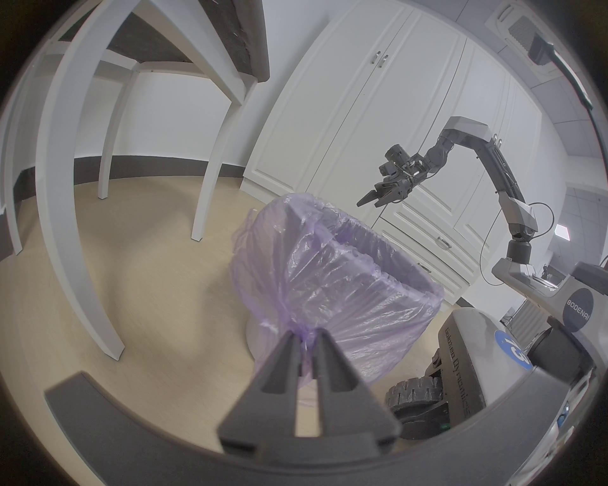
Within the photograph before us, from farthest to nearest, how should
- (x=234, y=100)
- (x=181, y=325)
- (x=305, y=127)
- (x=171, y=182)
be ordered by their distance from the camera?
(x=305, y=127) > (x=171, y=182) > (x=234, y=100) > (x=181, y=325)

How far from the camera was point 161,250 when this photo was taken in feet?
0.996

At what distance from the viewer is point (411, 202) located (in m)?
0.720

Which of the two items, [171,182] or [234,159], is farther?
[234,159]

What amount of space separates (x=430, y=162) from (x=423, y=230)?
51.8 cm

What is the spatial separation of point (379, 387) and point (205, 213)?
1.896ft

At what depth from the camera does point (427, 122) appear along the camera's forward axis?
57.8cm

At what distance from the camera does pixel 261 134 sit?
2.667 feet

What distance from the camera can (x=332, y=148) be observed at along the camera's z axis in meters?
0.751

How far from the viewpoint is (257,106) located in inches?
34.45

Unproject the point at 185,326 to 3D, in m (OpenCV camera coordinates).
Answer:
(-0.191, 0.133, 0.213)

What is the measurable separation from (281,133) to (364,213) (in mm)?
613

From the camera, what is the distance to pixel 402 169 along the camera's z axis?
37.3 cm

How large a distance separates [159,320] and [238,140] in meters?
1.128

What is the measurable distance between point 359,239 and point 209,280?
32.0 cm

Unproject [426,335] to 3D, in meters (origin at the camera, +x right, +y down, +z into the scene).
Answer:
(0.502, 0.375, 0.516)

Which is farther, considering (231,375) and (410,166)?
(410,166)

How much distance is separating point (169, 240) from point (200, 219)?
9.7 cm

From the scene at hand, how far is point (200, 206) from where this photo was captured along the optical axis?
14.09 inches

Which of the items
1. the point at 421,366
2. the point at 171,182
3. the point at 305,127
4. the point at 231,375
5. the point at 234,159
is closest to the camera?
the point at 231,375

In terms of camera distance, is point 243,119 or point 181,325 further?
point 243,119

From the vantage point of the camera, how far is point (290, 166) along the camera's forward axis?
2.726ft

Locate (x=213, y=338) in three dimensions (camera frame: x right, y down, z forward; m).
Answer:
(-0.145, 0.153, 0.223)
